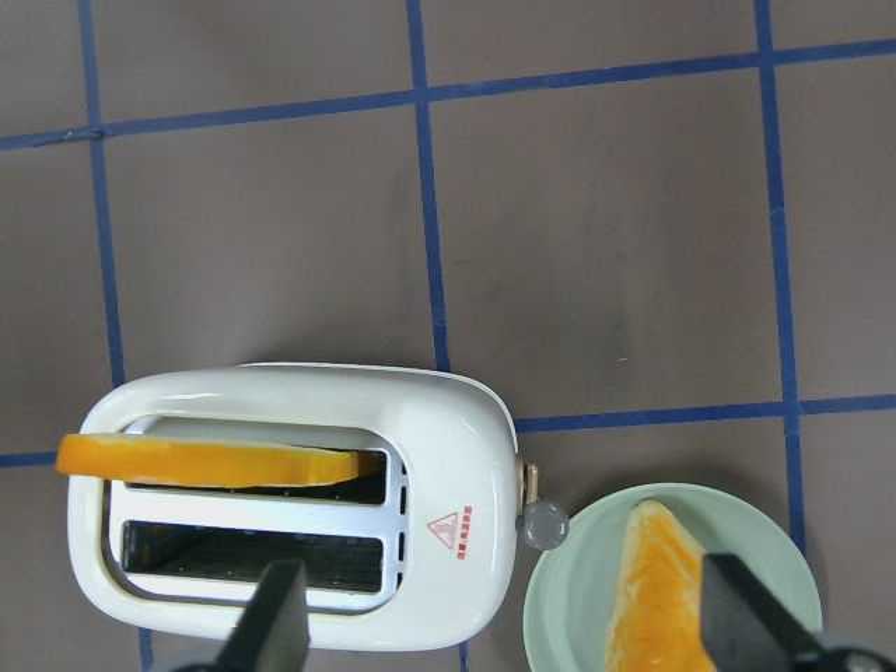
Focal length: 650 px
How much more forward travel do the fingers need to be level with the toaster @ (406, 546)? ~144 mm.
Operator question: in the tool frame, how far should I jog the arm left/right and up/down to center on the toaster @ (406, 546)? Left 33 mm / down 59 mm.
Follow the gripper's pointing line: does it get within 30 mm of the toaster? No.
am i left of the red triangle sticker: No.
